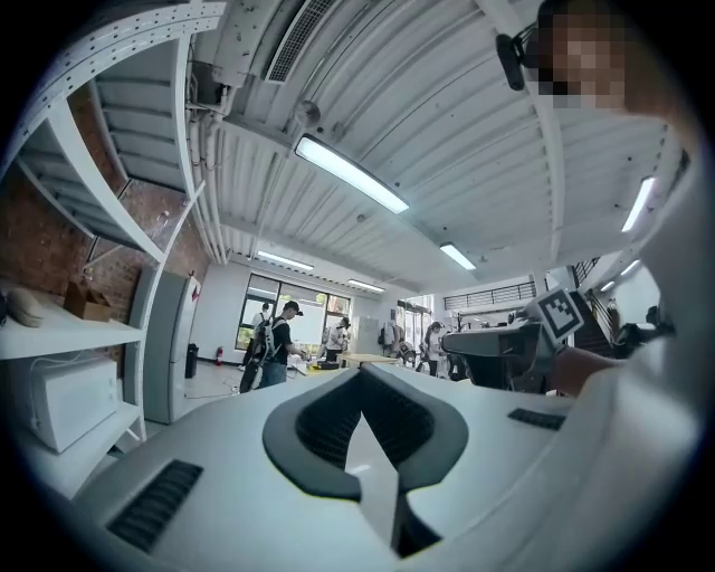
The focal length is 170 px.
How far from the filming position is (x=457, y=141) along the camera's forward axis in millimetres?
1160

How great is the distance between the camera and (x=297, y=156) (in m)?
1.279

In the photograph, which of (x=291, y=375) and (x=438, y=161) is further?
(x=291, y=375)

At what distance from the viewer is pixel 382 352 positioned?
6.056 metres

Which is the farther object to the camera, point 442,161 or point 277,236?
point 277,236

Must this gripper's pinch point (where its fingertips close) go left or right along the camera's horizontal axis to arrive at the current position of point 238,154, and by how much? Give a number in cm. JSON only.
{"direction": "left", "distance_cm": 135.1}

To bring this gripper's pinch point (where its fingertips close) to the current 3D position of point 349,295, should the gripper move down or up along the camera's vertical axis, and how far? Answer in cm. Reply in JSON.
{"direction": "down", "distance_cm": 33.7}

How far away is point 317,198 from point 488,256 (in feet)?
11.202

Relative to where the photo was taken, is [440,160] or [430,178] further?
[430,178]

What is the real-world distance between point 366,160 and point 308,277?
408.5cm

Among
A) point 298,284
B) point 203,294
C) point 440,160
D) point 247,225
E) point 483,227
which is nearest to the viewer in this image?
point 440,160

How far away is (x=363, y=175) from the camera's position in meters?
1.286

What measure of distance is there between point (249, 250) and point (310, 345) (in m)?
3.216

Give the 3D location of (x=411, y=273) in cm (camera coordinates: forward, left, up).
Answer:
(426.4, -136.6, 27.6)

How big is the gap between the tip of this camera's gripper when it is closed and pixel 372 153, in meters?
1.885

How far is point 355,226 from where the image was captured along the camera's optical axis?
2635mm

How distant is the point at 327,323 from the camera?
16.860 feet

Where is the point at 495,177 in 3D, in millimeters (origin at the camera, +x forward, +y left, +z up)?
(1402, -1535, 1204)

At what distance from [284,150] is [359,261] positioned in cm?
286.8

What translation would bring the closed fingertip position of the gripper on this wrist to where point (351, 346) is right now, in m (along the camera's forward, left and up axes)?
(5.191, 0.257, -2.009)

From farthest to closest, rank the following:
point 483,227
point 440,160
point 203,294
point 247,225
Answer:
point 203,294, point 247,225, point 483,227, point 440,160

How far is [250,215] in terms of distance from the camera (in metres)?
2.422

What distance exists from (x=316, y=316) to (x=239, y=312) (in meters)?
2.307

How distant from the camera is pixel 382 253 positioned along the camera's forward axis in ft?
11.177

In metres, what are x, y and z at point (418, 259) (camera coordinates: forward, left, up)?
(3.548, -1.294, 0.525)

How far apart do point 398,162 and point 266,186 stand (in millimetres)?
1651

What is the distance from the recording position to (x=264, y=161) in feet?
4.957
